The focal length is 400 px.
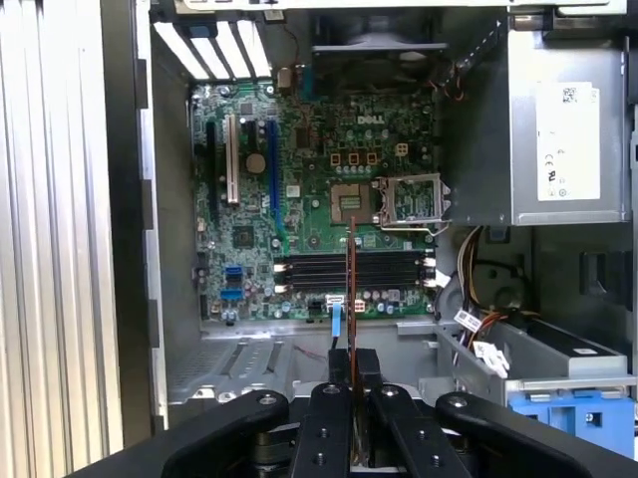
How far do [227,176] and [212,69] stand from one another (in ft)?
0.328

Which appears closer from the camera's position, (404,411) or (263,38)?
(404,411)

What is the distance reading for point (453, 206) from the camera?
37.3cm

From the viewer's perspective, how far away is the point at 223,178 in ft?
1.274

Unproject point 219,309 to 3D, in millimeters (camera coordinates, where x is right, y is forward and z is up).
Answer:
(-102, 403, -68)

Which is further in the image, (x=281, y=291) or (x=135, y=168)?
(x=281, y=291)

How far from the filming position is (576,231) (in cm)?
32.5

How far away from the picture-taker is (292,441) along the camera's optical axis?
0.347 ft

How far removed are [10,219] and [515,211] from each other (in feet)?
1.582

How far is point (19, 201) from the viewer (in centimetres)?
41.2

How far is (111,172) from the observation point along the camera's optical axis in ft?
0.795

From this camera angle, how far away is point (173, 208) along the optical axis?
347mm

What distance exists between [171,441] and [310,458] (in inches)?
1.25

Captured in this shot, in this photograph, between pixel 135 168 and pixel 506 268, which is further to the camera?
pixel 506 268

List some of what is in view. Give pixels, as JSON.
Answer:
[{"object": "ram", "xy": [351, 289]}]

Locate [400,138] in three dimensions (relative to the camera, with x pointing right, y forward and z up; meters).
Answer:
(0.082, 0.400, 0.106)

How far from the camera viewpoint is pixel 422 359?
42.7 cm

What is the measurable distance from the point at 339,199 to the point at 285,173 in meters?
0.061
